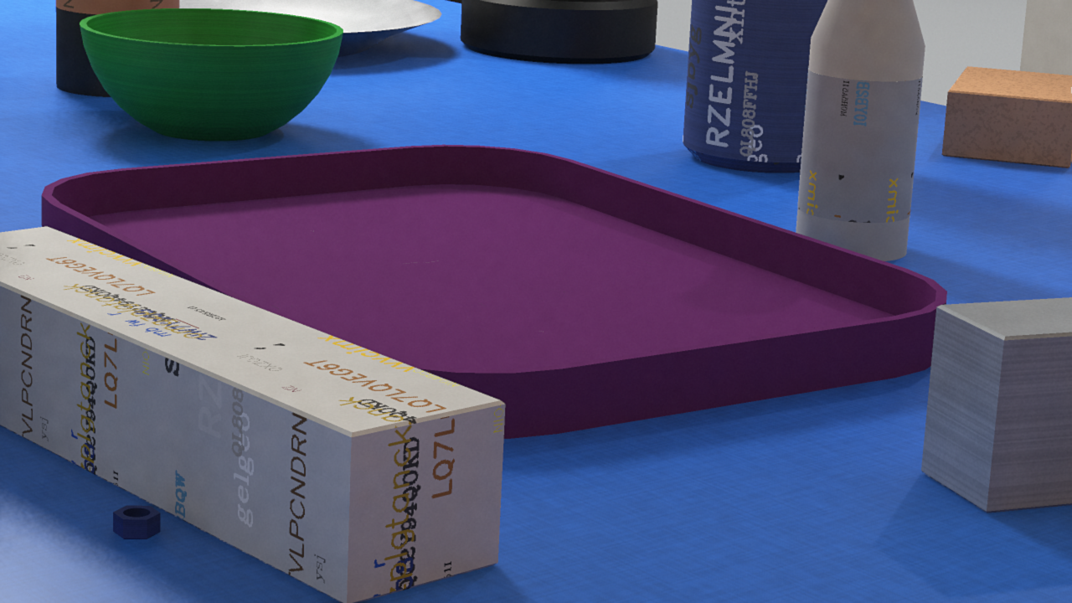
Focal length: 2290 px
### Relative to the camera, is the tray at (x=519, y=276) nearer than the nut at (x=136, y=522)?
No.

### Ranking the bowl at (x=208, y=74) and the surface at (x=623, y=270) by distance from the camera, which comes out farther?
The bowl at (x=208, y=74).

### how far away is the surface at (x=249, y=461) from the camera in this shot
Don't use digits.
Fifty-three centimetres.

### Which is the closer of the two, the surface at (x=511, y=198) or the surface at (x=306, y=554)?
The surface at (x=306, y=554).

### What depth would a depth sensor at the camera report for the surface at (x=171, y=399)? Don't use digits.
Fifty-five centimetres.

### How far from the camera would you say the surface at (x=301, y=342) is? Don't use digits.
Fifty-seven centimetres.

